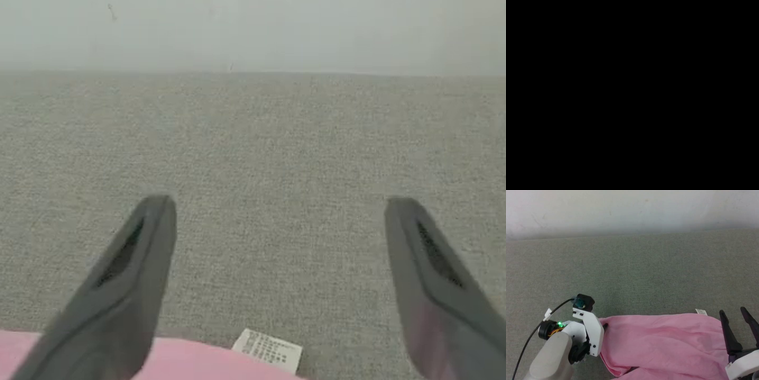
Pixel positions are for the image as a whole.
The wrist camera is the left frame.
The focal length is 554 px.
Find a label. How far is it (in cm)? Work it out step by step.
Location: (267, 351)
Opposite edges: (239, 337), (300, 361)
Apparent size = sqrt((300 - 239)^2 + (361 - 337)^2) = 66 px
Physical size: about 2.8 cm
Depth = focal length * physical size / apparent size = 554 * 2.8 / 66 = 23.5 cm
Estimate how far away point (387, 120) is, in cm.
37.7
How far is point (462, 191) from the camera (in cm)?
31.2
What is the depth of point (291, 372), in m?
0.225
